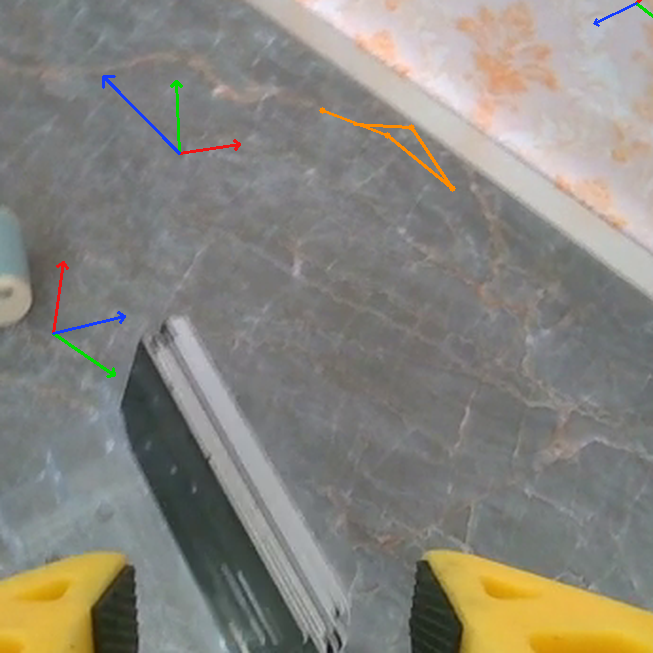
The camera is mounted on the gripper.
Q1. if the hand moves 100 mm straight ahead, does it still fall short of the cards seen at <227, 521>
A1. no

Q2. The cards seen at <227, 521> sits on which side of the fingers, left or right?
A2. I'd say left.

